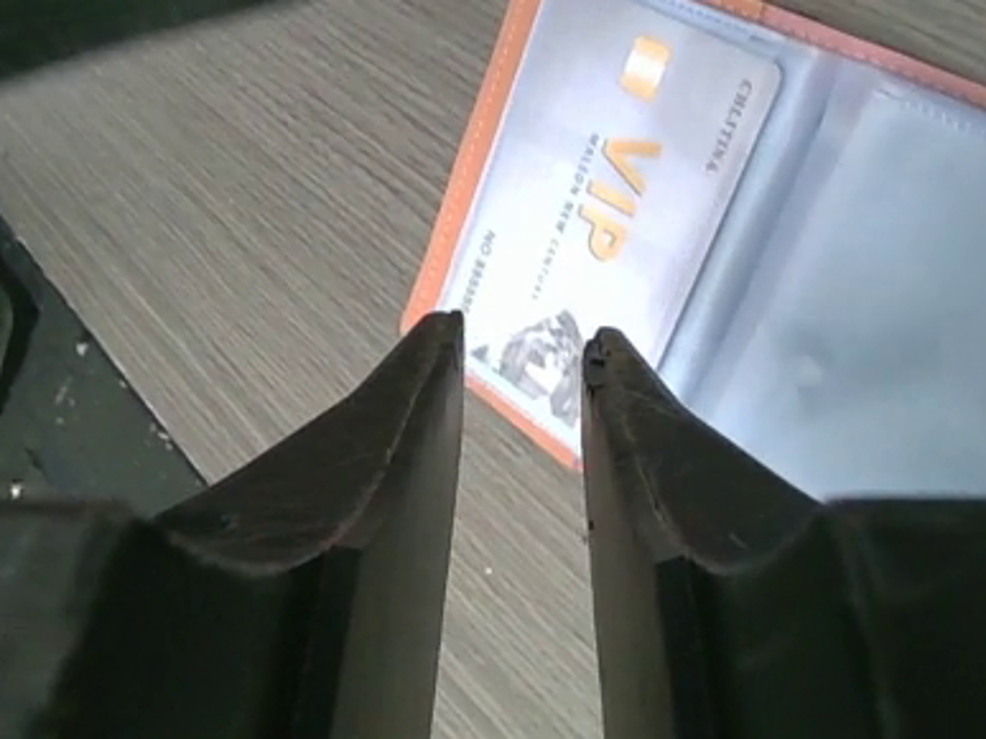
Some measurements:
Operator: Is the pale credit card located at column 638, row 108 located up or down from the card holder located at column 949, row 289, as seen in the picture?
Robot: up
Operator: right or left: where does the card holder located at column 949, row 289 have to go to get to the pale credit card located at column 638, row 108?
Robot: left
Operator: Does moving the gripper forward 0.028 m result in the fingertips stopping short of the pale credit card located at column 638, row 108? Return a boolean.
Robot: true
